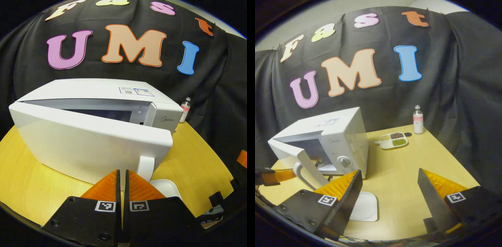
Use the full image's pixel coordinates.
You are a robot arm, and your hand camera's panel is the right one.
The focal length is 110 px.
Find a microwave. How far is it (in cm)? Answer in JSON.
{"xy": [340, 130], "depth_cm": 28.7}
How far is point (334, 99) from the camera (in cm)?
64.9
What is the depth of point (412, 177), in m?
0.36
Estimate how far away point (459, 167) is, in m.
0.34
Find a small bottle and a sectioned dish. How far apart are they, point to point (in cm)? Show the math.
Small bottle: pixel (418, 120), depth ≈ 60.2 cm
Sectioned dish: pixel (393, 140), depth ≈ 61.8 cm
Difference across the image ≈ 19.3 cm
Depth difference = 61.8 - 60.2 = 1.6 cm
Distance = sqrt(difference across the image^2 + depth difference^2) = sqrt(19.3^2 + 1.6^2) = 19.4 cm
